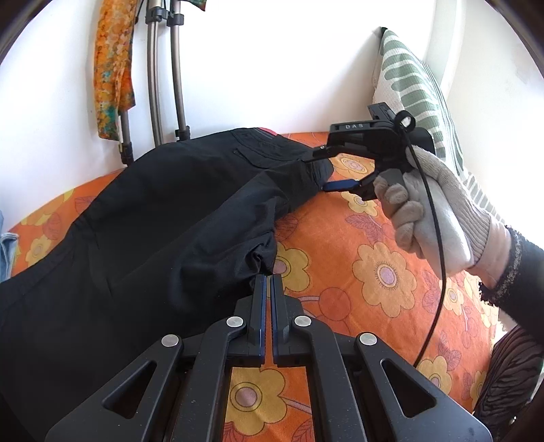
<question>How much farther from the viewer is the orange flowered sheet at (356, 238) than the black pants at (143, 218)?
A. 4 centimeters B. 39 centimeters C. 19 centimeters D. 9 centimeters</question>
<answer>A.</answer>
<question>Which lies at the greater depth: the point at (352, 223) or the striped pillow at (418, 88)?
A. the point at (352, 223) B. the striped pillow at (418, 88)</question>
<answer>B.</answer>
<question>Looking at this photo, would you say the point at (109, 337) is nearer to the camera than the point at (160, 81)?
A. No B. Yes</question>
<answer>B.</answer>
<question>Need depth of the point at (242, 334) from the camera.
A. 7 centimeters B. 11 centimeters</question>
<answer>A.</answer>
